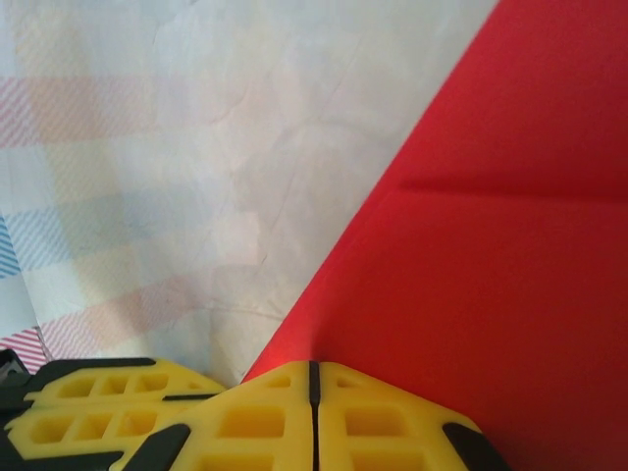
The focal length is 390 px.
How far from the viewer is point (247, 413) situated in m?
0.07

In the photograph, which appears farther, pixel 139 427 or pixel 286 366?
pixel 139 427

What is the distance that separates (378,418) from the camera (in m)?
0.07

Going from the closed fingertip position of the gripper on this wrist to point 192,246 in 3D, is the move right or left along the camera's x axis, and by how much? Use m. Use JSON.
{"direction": "left", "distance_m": 0.039}

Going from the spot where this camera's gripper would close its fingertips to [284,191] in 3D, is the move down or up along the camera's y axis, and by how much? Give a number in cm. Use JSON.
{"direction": "up", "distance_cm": 4.5}

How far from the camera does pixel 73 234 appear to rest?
23.9 centimetres

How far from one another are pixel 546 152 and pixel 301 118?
4.4cm

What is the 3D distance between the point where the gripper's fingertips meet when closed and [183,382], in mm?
63

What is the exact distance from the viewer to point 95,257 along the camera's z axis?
21.7 cm

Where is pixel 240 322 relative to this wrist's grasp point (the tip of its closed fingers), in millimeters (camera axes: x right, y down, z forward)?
(-22, -9, 24)

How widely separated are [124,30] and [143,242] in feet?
0.25

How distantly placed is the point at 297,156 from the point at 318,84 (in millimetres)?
15

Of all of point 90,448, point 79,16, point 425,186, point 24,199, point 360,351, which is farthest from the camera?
point 24,199

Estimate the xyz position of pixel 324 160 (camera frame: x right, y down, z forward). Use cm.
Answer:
(0.3, -1.5, 7.5)

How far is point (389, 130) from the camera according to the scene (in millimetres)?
63

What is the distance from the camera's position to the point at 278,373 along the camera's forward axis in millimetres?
82

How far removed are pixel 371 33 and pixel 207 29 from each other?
47 mm

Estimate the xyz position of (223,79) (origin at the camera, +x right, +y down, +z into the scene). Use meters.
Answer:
(-0.020, -0.037, 0.090)

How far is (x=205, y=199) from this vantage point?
112 mm

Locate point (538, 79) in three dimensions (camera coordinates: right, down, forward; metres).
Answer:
(0.028, -0.019, 0.046)

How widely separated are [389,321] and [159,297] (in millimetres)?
119

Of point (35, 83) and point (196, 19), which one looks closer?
point (196, 19)

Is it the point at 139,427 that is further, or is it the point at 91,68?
the point at 91,68

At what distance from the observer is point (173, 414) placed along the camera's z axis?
0.390 ft

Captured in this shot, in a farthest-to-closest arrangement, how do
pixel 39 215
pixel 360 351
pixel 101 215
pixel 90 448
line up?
1. pixel 39 215
2. pixel 101 215
3. pixel 90 448
4. pixel 360 351

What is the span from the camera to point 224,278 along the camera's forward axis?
0.12 m
